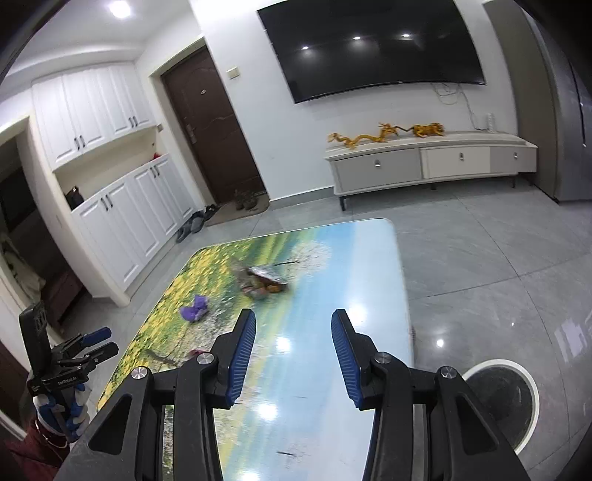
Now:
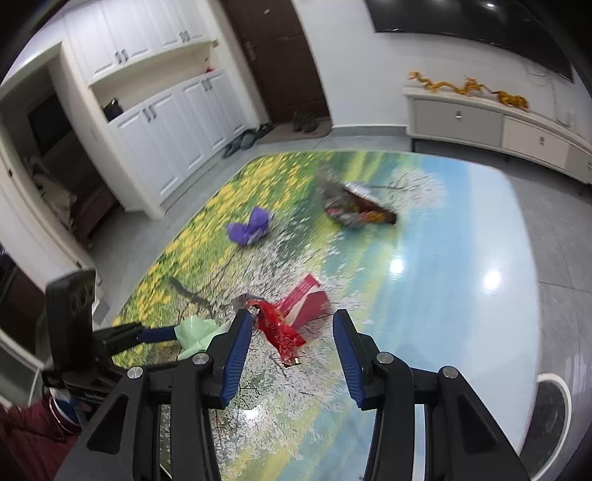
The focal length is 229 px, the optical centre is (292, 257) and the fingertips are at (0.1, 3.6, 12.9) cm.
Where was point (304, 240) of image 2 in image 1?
[230, 312]
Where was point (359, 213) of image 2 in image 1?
[263, 287]
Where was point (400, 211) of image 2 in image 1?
[292, 280]
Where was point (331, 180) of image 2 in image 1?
[239, 269]
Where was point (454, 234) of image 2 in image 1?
[331, 287]
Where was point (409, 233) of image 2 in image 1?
[297, 295]
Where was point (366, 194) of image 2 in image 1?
[265, 274]
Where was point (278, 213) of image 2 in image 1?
[213, 296]
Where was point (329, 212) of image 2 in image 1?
[243, 291]
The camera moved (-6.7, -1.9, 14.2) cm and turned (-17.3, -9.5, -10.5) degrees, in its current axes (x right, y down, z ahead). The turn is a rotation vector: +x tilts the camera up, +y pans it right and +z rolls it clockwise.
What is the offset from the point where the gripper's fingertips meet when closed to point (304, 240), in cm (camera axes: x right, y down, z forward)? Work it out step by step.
Match in image 1: (230, 312)
Lens distortion: too large to triangulate
Estimated depth ≈ 29.4 cm
Right of the camera = (x - centre x) * depth / focal length = (304 - 292) * 29.4 / 229 = 1.5 cm
Down from the camera = (y - centre y) * depth / focal length = (240 - 257) * 29.4 / 229 = -2.2 cm
From the fingertips = (right, down, depth) - fingertips = (1.5, -2.2, 29.4) - (0.1, 3.6, 12.9) = (1.4, -5.8, 16.5) cm
Between the fingers? no
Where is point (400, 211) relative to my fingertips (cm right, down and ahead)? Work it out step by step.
Match in image 1: (292, 280)
Lens distortion: too large to triangulate
Estimated depth ≈ 27.5 cm
Right of the camera ≈ 14.3 cm
Down from the camera ≈ -6.2 cm
From the fingertips = (right, down, depth) - fingertips = (14.3, -6.2, 27.5) - (0.1, 3.6, 12.9) = (14.2, -9.8, 14.6) cm
Between the fingers? no
